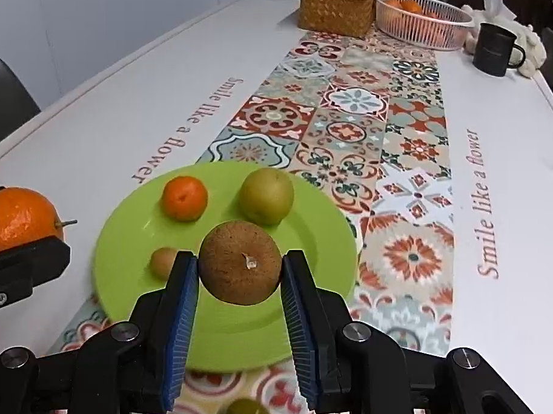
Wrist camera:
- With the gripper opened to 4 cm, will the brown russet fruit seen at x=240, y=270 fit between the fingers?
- yes
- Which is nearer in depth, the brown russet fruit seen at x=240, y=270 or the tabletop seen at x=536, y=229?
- the brown russet fruit
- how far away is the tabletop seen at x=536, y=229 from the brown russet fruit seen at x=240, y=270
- 40.2 cm
